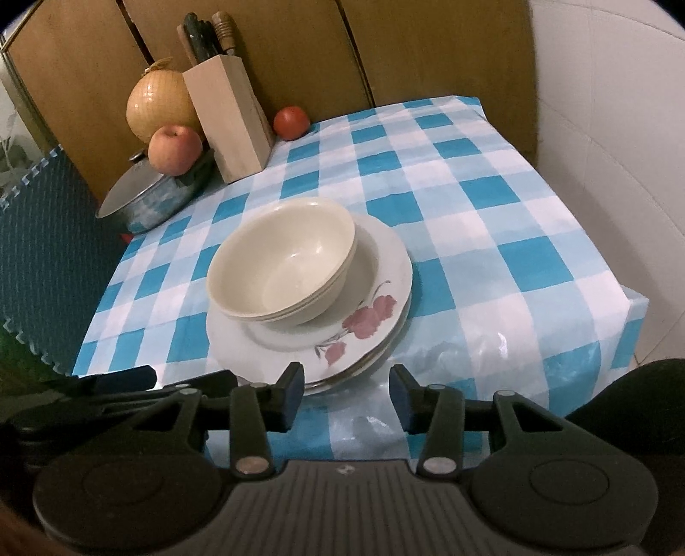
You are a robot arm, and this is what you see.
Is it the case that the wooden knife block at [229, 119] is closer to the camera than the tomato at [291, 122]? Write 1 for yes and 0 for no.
1
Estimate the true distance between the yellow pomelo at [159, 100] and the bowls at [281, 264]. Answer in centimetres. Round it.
40 centimetres.
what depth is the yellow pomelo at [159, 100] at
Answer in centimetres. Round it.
38 centimetres.
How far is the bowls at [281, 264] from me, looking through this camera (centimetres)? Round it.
26 centimetres.
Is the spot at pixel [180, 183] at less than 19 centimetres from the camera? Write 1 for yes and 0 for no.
0
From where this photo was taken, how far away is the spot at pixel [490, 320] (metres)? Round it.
0.22 metres.
